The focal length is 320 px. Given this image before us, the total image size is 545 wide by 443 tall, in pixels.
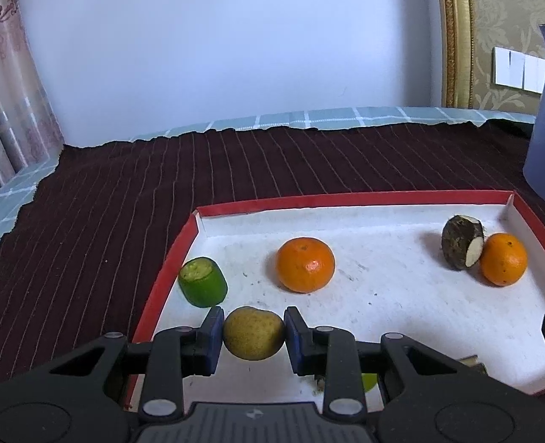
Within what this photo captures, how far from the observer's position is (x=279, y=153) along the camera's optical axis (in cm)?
42.6

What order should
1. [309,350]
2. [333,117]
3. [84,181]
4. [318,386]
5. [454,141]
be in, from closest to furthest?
[309,350]
[318,386]
[454,141]
[84,181]
[333,117]

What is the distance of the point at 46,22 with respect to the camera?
0.685m

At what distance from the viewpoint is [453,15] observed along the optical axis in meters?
0.485

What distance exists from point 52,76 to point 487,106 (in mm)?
1293

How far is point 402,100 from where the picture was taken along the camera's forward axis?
29.24 inches

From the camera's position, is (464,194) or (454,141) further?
(454,141)

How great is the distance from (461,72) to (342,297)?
0.635 m

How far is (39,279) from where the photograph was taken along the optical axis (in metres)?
0.280

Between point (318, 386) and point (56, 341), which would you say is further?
point (56, 341)

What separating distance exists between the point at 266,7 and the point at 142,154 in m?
0.488

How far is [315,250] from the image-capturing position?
8.84 inches

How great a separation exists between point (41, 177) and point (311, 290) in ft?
2.051

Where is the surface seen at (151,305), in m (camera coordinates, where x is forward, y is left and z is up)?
(0.199, 0.082, -0.056)

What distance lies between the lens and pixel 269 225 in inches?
11.13

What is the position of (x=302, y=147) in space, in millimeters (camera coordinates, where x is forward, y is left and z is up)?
(431, -41, 102)

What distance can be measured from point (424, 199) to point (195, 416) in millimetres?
264

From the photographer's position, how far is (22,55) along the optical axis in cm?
72.8

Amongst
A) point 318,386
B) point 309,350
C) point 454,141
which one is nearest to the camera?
point 309,350

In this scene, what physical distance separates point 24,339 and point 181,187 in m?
0.259

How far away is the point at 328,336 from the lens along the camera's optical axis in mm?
100

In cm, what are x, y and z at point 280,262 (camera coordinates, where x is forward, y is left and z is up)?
(22.8, -0.6, -2.9)

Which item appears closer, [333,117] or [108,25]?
[333,117]
